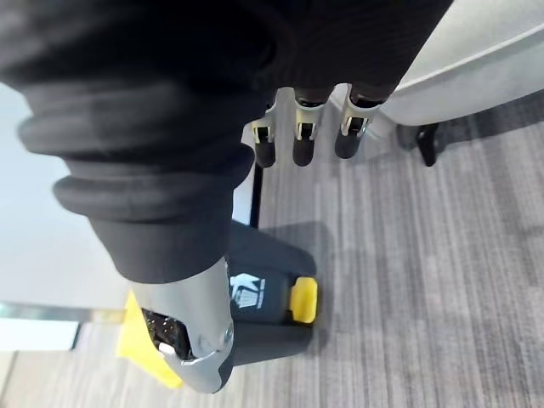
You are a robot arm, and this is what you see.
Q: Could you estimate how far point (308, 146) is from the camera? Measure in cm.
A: 18.1 cm
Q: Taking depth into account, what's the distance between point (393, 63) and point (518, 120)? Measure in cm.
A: 69.7 cm
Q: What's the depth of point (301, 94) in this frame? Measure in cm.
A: 13.3 cm
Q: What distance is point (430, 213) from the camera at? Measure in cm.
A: 60.6 cm
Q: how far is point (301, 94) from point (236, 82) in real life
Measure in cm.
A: 9.7 cm
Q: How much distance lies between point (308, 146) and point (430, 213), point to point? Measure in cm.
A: 55.9 cm
